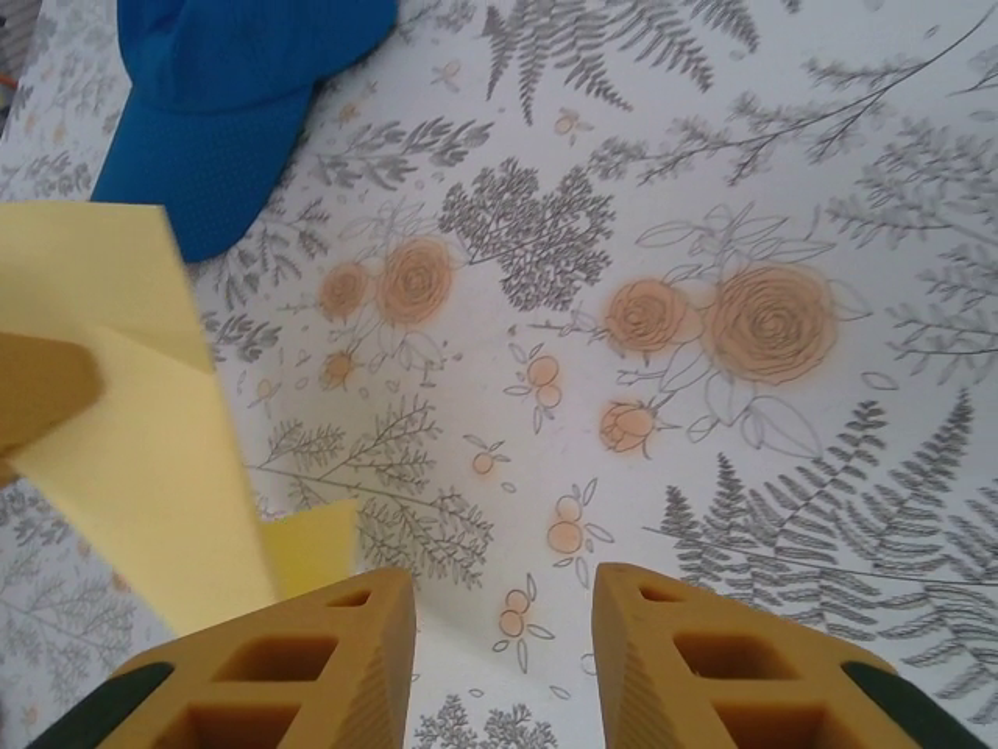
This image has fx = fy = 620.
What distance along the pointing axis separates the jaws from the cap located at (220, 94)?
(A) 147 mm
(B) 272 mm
B
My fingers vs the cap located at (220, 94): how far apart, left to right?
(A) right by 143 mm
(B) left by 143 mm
B
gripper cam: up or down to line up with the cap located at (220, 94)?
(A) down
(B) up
B
